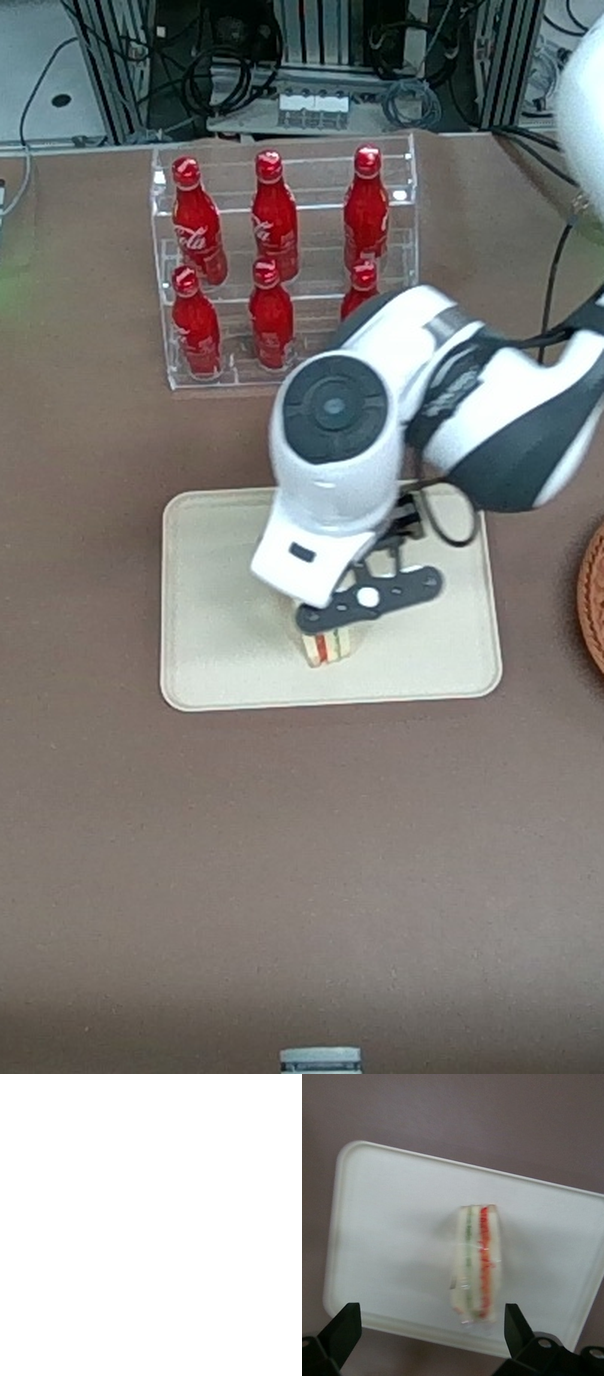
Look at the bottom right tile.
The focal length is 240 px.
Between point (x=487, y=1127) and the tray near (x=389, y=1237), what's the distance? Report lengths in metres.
~0.197 metres
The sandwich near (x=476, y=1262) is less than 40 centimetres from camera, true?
yes
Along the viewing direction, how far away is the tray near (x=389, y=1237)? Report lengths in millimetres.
~344 millimetres
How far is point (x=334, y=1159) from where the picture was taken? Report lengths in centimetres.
~32.4 centimetres
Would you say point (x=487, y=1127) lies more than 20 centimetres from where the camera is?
yes
